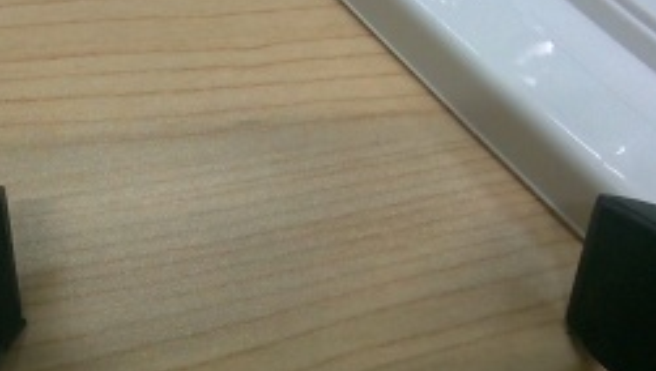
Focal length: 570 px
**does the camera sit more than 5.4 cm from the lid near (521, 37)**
yes

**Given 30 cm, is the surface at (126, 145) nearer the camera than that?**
yes

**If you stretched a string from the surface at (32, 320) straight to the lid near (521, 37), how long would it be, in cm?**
10.6 cm

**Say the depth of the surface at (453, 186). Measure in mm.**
114 mm

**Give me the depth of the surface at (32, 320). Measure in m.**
0.092 m

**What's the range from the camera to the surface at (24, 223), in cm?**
9.9 cm

